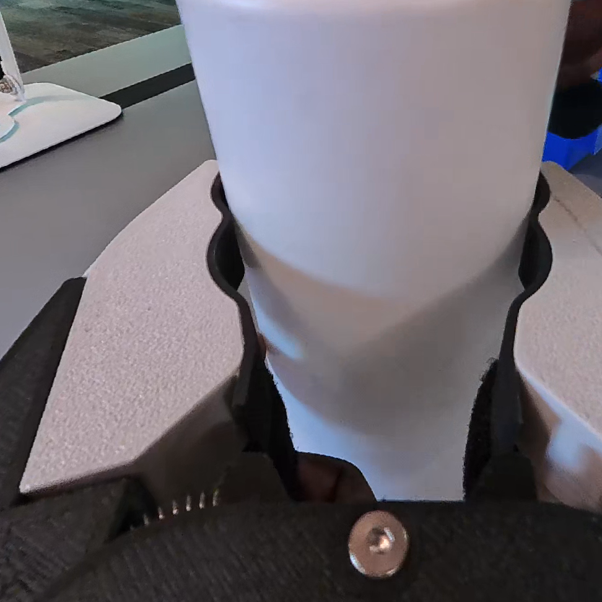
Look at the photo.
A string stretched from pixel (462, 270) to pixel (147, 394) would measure 2.2 inches.
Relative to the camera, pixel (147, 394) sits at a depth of 3.0 inches.
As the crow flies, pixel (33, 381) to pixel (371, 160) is 2.2 inches.
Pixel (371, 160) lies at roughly 2.9 inches from the camera.
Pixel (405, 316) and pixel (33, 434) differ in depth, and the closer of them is pixel (33, 434).
